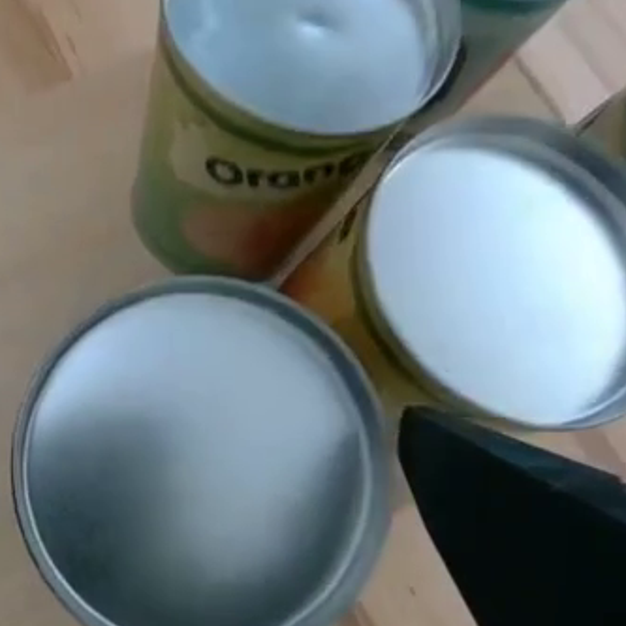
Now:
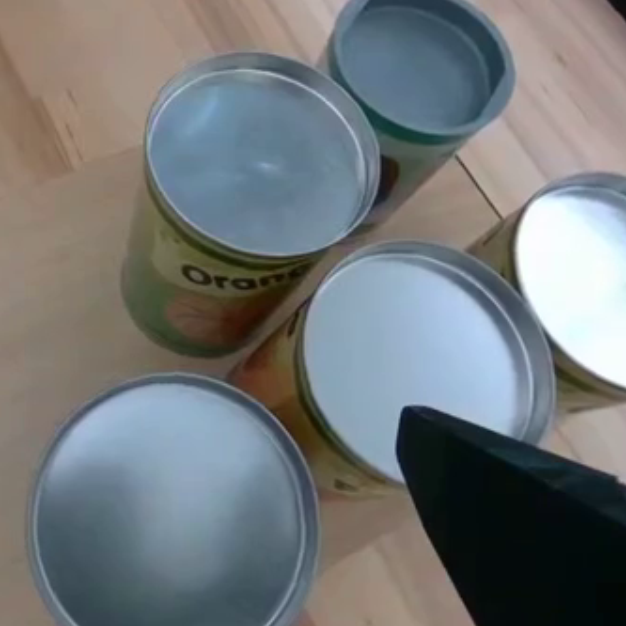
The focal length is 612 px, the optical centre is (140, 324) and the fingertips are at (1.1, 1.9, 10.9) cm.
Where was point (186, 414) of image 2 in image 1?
[219, 332]
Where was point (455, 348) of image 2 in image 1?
[556, 254]
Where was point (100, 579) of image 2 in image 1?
[110, 538]
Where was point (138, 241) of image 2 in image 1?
[151, 143]
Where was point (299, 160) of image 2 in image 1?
[354, 12]
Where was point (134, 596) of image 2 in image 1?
[155, 558]
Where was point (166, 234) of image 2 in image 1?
[188, 118]
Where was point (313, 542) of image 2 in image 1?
[382, 489]
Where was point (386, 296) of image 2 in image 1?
[462, 190]
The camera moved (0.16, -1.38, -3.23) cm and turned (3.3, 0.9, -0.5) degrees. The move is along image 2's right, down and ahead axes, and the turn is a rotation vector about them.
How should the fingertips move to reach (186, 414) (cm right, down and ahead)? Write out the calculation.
Same point in image 1: (219, 332)
Lens distortion: small
With the camera's turn undone = (219, 332) rotated by (-3.3, -0.9, 0.5) degrees = (209, 368)
Shift in y = 368 - 414 = -46 px
Pixels from centre = 368 - 324 = 44 px
Depth = (focal length * move down - pixels from centre * move ahead) / shift = (612 * (-1.38) - 44 * (-3.23)) / (-46) = (-844.56 - (-142.12)) / (-46) = -702.44 / (-46) = 15.3 cm
Right of the camera = (x - centre x) * depth / focal length = (186 - 140) * 15.3 / 612 = 1.2 cm
Down from the camera = (y - centre y) * depth / focal length = (414 - 324) * 15.3 / 612 = 2.2 cm
Offset = (right, down, depth) - fingertips = (1.2, 2.2, 15.3) - (1.1, 1.9, 10.9) = (0.1, 0.3, 4.4) cm
Between the fingers? no
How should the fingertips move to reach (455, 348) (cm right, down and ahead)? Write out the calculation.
Same point in image 1: (556, 254)
Lens distortion: small
With the camera's turn undone = (556, 254) rotated by (-3.3, -0.9, 0.5) degrees = (541, 294)
Shift in x = 541 - 455 = 86 px
Pixels from centre = 541 - 140 = 401 px
Depth = (focal length * move right - pixels from centre * move ahead) / shift = (612 * 0.16 - 401 * (-3.23)) / 86 = (97.92 - (-1295.23)) / 86 = 1393.15 / 86 = 16.2 cm
Right of the camera = (x - centre x) * depth / focal length = (455 - 140) * 16.2 / 612 = 8.3 cm
Down from the camera = (y - centre y) * depth / focal length = (348 - 324) * 16.2 / 612 = 0.6 cm
Offset = (right, down, depth) - fingertips = (8.3, 0.6, 16.2) - (1.1, 1.9, 10.9) = (7.2, -1.3, 5.3) cm
Between the fingers? no
